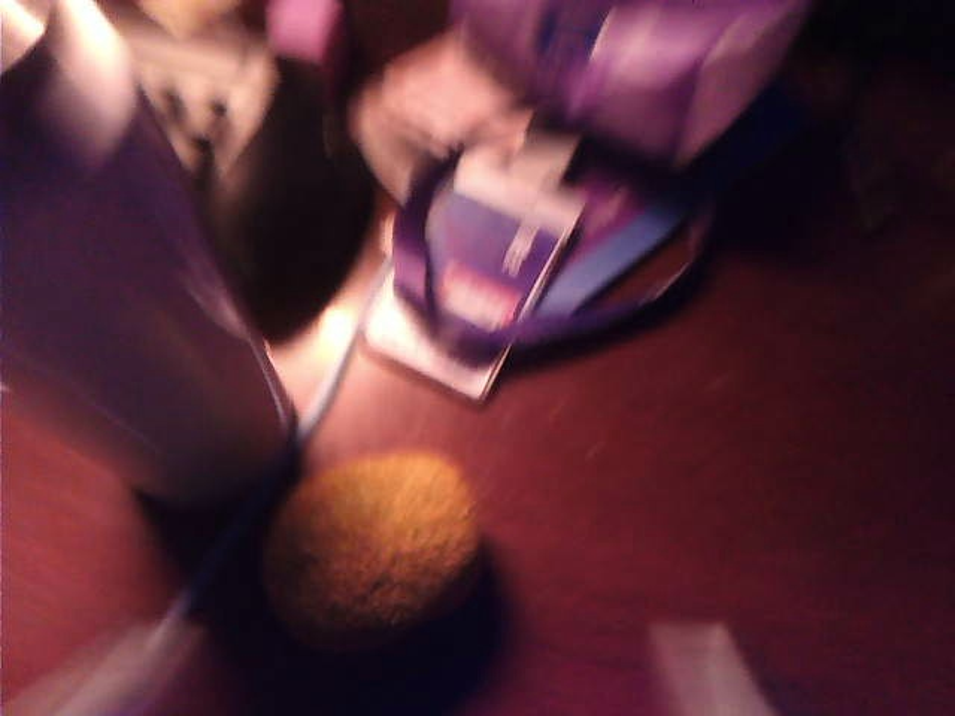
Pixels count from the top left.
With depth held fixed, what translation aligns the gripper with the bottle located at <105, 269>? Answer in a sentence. The alignment correction needed for the bottle located at <105, 269> in the gripper's own frame is 0.067 m to the left and 0.030 m up.
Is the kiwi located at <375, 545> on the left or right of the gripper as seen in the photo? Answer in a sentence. Relative to my fingers, the kiwi located at <375, 545> is on my left.
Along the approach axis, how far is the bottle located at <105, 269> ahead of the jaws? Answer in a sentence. The bottle located at <105, 269> lies ahead of the gripper tips, along the gripper axis, by 0.060 m.
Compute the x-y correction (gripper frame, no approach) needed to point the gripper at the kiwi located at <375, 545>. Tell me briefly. Shift 0.026 m to the left and 0.069 m down.
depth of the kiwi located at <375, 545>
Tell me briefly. The depth of the kiwi located at <375, 545> is 0.204 m.
